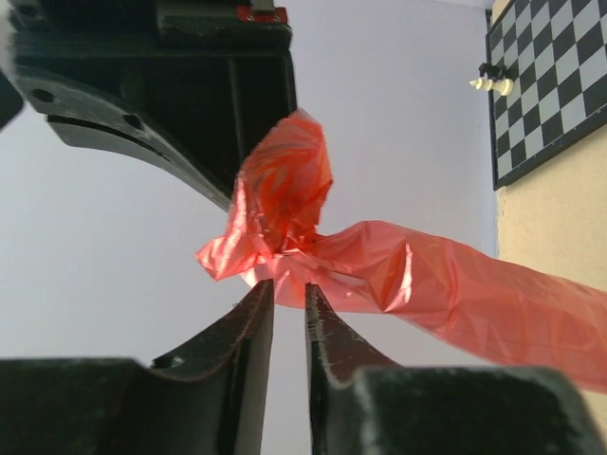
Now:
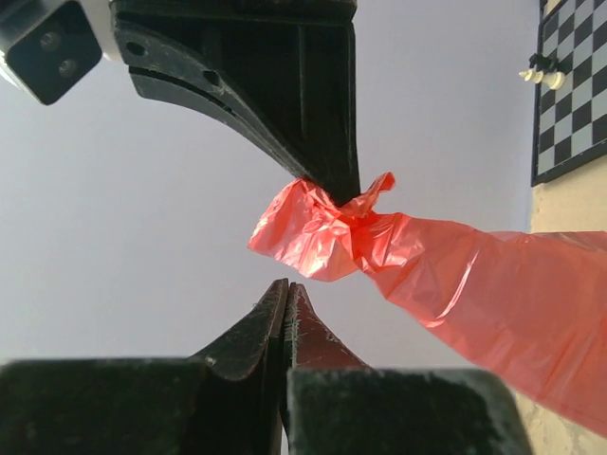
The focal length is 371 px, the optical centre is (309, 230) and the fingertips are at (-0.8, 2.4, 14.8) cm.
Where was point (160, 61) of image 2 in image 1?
[74, 107]
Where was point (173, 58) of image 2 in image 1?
[86, 103]
